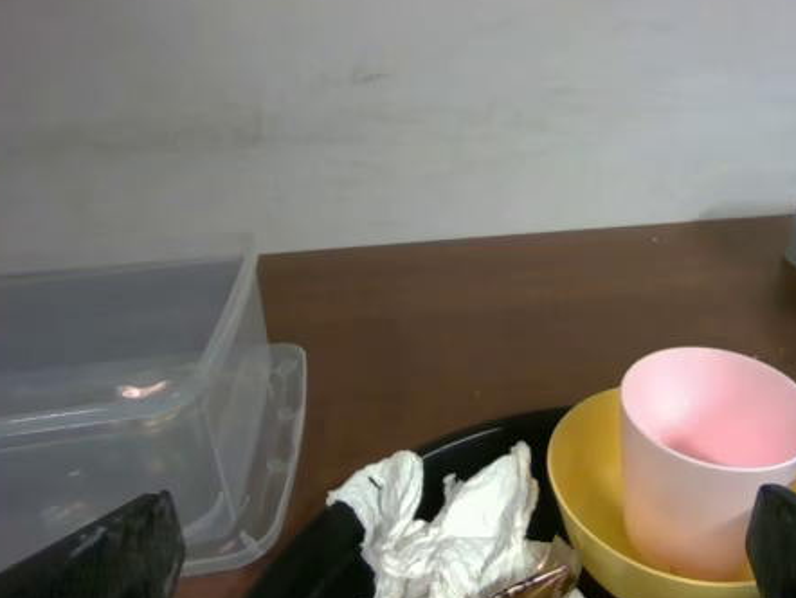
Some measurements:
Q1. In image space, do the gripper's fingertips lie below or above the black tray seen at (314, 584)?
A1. above

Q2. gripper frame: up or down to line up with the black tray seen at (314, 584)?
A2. down

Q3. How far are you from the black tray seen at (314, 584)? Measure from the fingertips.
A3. 8.2 inches

